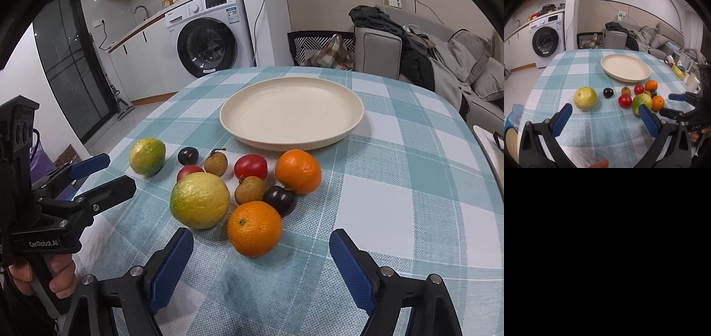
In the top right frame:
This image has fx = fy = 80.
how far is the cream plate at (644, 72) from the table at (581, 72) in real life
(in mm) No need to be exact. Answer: 246 millimeters.
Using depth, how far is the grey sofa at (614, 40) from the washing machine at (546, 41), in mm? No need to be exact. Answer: 1149 millimeters.
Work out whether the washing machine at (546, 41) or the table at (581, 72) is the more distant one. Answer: The washing machine.
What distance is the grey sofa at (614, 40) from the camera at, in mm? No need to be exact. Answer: 876 millimeters.
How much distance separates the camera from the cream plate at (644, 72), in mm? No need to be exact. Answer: 294 millimeters.
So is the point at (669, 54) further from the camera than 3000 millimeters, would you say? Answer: No.
